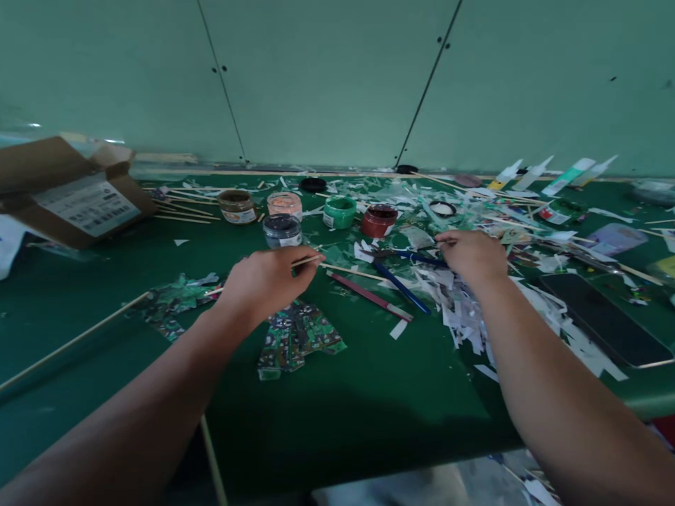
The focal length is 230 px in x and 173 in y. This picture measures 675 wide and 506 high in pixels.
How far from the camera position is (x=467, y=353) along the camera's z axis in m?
0.25

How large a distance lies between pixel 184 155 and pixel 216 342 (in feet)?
1.94

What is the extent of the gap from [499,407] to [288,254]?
0.29 metres

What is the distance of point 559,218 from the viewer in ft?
1.51

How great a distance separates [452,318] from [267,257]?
0.24 m

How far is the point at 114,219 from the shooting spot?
1.060 ft

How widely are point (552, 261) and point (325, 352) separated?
418mm

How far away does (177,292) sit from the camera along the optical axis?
0.918 feet

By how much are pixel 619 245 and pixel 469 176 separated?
34.9 cm

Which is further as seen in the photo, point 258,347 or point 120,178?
point 120,178

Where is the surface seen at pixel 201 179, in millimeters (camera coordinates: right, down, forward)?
(-278, -199, 471)

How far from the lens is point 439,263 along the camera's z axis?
1.162 feet

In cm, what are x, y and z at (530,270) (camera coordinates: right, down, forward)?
(30.8, 3.8, 36.4)

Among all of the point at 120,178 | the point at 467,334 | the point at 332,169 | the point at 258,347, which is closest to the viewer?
the point at 258,347

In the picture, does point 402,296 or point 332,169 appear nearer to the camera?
point 402,296

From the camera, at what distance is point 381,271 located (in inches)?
12.89

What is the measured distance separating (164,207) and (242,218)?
0.14 meters

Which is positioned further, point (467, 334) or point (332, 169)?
point (332, 169)

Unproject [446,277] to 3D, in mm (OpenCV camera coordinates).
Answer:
(159, 48, 331)

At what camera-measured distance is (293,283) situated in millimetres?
236

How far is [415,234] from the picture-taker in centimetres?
39.2

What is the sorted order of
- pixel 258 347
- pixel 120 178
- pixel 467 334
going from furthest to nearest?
pixel 120 178 → pixel 467 334 → pixel 258 347

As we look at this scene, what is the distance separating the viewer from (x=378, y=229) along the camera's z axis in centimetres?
38.2
